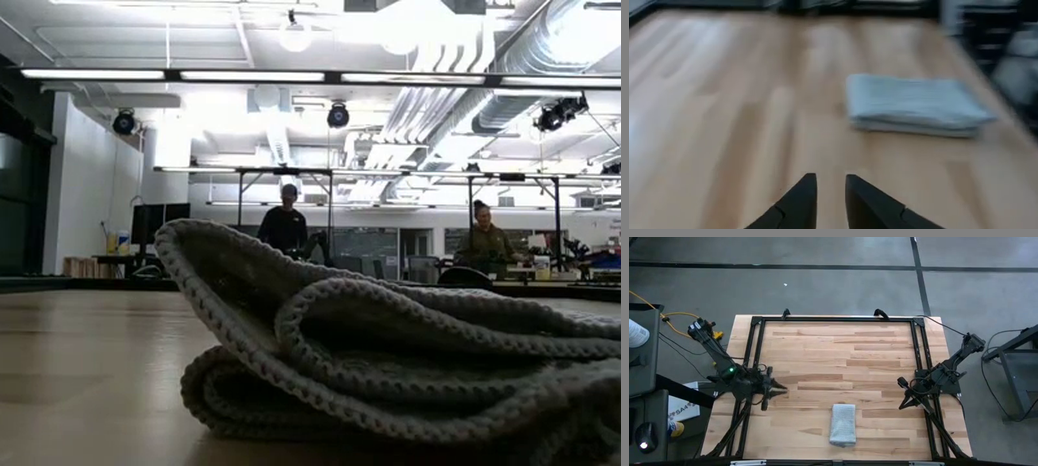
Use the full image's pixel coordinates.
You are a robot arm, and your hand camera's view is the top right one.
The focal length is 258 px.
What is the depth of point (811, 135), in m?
0.344
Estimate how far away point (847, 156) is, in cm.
31.8
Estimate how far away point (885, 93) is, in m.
0.376
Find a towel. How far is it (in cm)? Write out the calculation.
Pixel: (914, 104)
Edge pixels: (847, 99), (989, 111)
Apparent size = √((989 - 847)² + (111 - 99)²) = 143 px
Physical size ≈ 21.4 cm
Distance = focal length · physical size / apparent size = 258 · 21.4 / 143 = 38.6 cm
